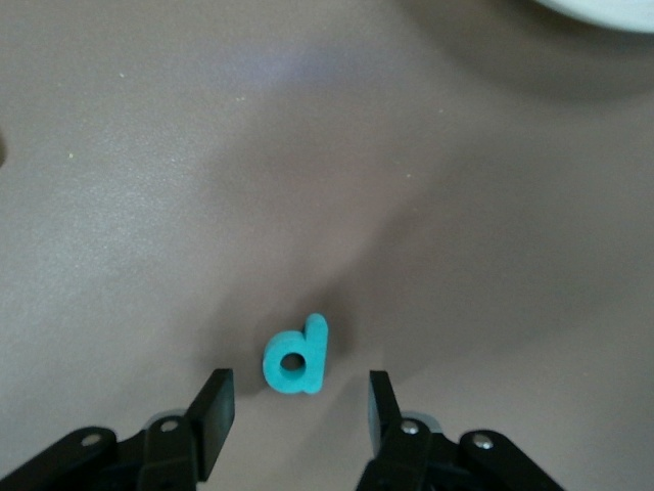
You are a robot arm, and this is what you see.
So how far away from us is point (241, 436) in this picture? Close to 17.0 cm.
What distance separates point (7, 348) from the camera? The camera is 15.4 cm from point (7, 348).
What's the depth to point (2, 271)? It's roughly 14.9 cm from the lens.
